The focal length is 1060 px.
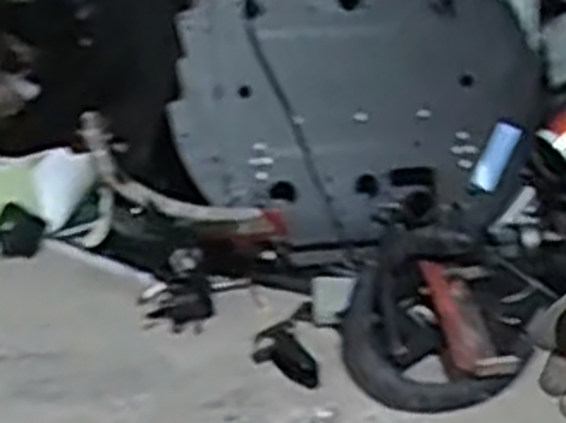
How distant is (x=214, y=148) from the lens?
144.2 centimetres

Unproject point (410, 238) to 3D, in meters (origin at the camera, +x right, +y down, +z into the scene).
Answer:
(0.170, 0.036, 1.417)

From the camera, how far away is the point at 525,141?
1.43 metres

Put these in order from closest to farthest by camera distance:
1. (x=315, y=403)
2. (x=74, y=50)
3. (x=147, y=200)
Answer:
1. (x=315, y=403)
2. (x=147, y=200)
3. (x=74, y=50)

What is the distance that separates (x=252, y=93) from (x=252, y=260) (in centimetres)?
23.5

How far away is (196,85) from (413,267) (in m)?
0.38

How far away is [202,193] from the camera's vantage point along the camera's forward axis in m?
1.43

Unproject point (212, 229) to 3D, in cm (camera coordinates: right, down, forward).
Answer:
(-9.4, 2.4, 142.0)

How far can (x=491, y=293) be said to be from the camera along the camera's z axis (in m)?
1.37

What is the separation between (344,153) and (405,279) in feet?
0.65

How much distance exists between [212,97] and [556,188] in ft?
1.57

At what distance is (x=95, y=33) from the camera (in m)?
1.68

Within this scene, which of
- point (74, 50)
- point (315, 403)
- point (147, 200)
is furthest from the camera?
point (74, 50)

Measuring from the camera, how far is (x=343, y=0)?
144.2 cm

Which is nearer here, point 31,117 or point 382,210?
point 382,210

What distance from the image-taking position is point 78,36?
173.5 centimetres

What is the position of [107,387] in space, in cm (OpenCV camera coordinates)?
(-22.8, 22.9, 137.9)

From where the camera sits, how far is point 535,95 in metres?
1.44

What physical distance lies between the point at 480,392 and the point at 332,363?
0.643 feet

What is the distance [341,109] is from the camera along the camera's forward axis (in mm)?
1449

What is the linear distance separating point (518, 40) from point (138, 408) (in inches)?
28.08

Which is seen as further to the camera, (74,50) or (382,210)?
(74,50)
